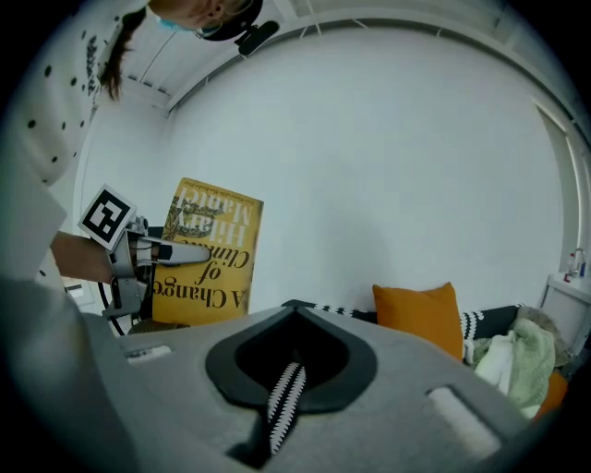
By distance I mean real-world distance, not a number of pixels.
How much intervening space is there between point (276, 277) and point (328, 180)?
53.8 cm

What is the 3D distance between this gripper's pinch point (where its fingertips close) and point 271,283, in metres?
0.659

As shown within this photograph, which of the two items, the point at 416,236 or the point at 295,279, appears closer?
the point at 416,236

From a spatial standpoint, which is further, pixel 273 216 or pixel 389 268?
pixel 273 216

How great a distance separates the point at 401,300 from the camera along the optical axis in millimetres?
394

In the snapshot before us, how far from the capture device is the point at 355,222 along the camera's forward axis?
558 millimetres

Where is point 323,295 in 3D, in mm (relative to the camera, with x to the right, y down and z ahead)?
(125, 278, 619)

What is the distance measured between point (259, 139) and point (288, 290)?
0.857 meters

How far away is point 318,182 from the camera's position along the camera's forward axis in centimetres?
60.4

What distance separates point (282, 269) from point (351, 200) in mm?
461

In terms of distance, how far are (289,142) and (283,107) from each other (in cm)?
26.6

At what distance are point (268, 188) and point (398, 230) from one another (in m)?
0.639

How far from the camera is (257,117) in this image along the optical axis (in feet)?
2.297

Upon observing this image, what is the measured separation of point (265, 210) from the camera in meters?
0.710

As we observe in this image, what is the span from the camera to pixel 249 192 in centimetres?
73.9

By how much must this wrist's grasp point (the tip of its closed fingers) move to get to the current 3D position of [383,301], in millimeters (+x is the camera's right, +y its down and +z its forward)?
(313, 179, 313)

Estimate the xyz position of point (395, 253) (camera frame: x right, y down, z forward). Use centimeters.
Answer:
(40.7, 7.2, 50.3)

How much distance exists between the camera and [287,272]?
682mm

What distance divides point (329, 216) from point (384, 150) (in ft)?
1.269

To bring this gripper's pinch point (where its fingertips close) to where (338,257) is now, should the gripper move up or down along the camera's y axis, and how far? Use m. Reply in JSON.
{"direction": "down", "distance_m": 0.040}

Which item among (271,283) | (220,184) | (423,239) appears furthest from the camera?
(220,184)

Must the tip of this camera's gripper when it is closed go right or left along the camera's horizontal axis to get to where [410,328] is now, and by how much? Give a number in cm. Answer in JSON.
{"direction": "right", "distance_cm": 38.0}

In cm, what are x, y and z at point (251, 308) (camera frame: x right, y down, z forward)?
(-28.1, 44.6, 78.4)

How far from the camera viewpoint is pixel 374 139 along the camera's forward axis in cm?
49.6

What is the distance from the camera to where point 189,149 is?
0.972m

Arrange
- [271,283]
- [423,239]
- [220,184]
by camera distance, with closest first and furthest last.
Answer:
[423,239] < [271,283] < [220,184]
